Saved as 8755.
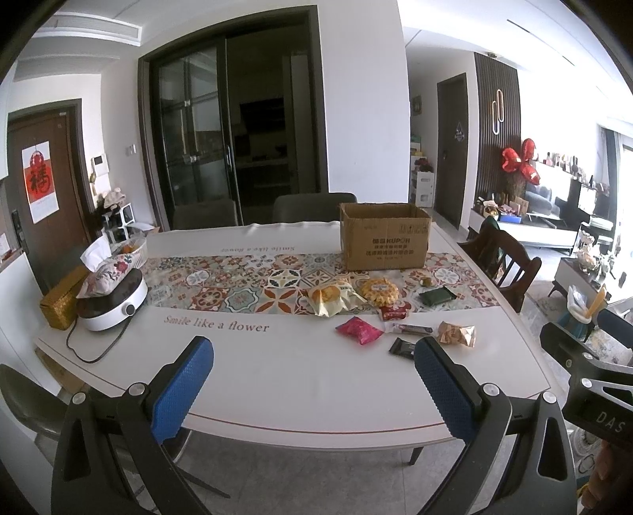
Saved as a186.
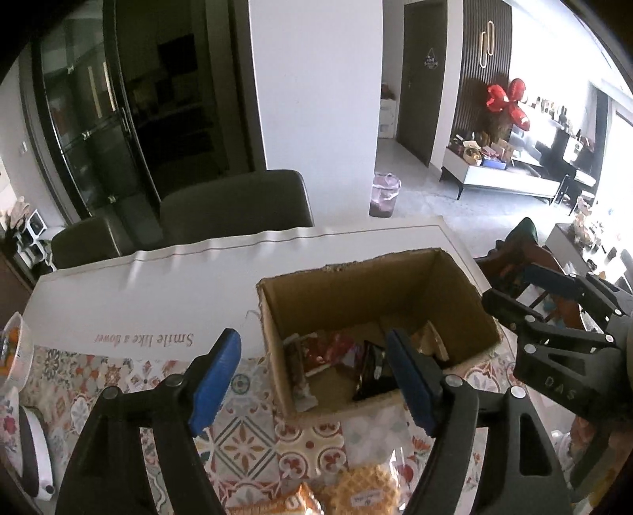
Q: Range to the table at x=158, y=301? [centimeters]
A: 41.9cm
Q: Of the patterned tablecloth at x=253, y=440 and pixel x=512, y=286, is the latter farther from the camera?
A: yes
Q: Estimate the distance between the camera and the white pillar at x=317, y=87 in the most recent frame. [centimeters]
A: 89.3cm
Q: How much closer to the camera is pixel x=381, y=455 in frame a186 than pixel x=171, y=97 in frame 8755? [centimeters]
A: 115.0cm
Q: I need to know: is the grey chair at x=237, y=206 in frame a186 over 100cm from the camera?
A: no
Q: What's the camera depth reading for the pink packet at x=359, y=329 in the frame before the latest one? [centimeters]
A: 43.8cm
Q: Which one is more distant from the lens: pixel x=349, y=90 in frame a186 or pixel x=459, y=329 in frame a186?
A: pixel x=349, y=90 in frame a186
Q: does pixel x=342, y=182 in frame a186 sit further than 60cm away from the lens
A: yes
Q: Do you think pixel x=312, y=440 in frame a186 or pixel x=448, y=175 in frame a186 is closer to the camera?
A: pixel x=312, y=440 in frame a186
